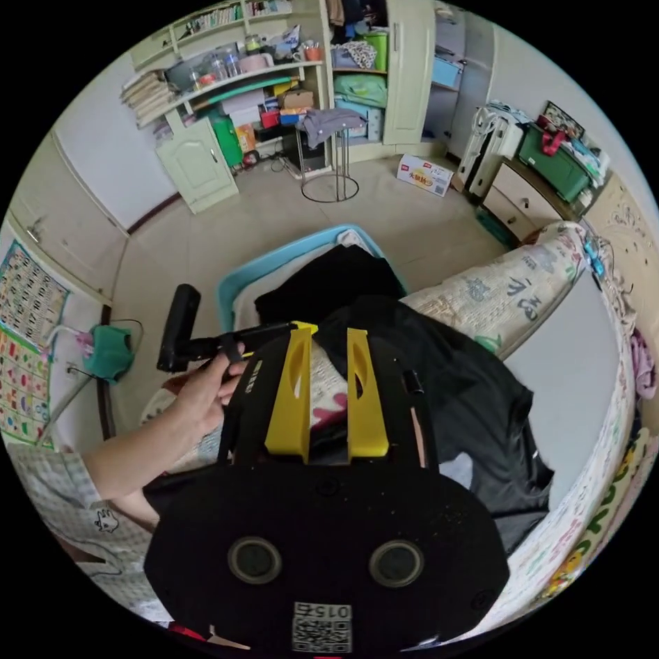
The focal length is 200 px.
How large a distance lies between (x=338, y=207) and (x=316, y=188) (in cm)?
44.4

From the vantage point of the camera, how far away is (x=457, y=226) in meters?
1.50

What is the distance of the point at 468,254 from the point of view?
1.38 metres

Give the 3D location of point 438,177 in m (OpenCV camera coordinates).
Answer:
(1.108, -1.555, 1.470)

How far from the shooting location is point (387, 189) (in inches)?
67.47

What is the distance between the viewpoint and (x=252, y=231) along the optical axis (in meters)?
1.58

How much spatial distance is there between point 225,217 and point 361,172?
160.2cm

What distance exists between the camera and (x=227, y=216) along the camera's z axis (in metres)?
1.71

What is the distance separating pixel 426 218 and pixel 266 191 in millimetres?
1700

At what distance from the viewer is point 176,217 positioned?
1.81 metres

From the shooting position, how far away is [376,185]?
174.8cm

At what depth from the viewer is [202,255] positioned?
152.0 centimetres

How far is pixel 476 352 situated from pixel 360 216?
162.7cm

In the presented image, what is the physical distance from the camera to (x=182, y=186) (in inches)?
57.84

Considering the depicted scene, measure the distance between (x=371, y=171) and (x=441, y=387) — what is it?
252.9cm

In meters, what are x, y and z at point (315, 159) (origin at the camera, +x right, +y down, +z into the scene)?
(-0.146, -1.911, 1.721)

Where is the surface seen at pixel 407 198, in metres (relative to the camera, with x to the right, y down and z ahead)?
(0.791, -1.324, 1.652)

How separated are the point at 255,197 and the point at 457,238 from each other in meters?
2.07
